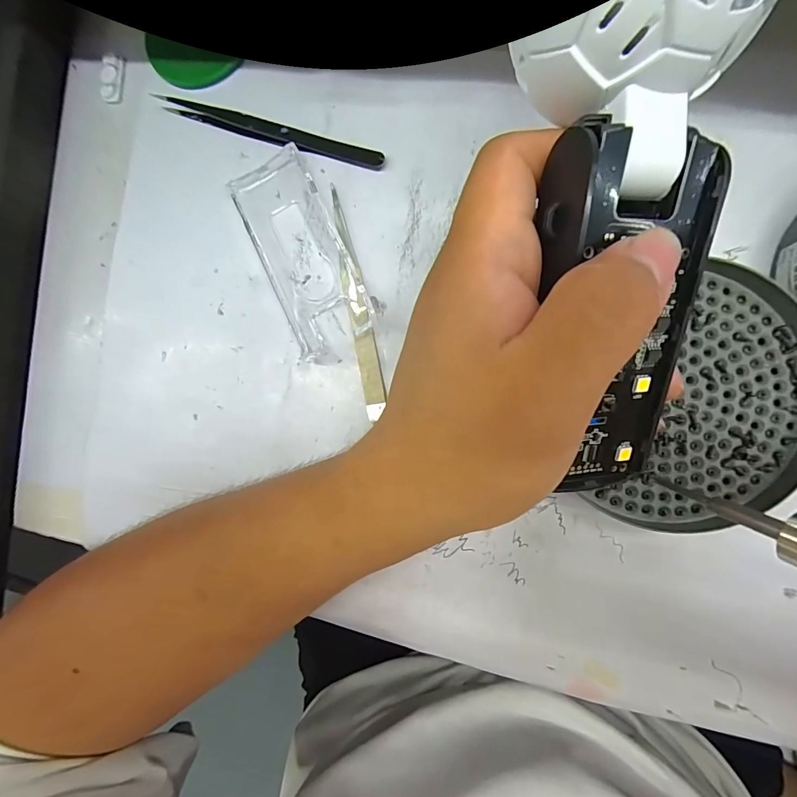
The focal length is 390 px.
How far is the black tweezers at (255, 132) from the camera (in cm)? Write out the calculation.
Edges: (153, 95), (385, 162)
True span parallel to the image plane ≈ 13.0 cm
Span in pixels = √((385 - 153)² + (162 - 95)²) = 241 px
Depth = focal length × true span / span in pixels = 390 × 13.0 / 241 = 21.0 cm
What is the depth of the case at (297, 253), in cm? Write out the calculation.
Edges: (260, 165), (344, 358)
True span parallel to the image plane ≈ 11.1 cm
Span in pixels = √((344 - 260)² + (358 - 165)²) = 210 px
Depth = focal length × true span / span in pixels = 390 × 11.1 / 210 = 20.6 cm
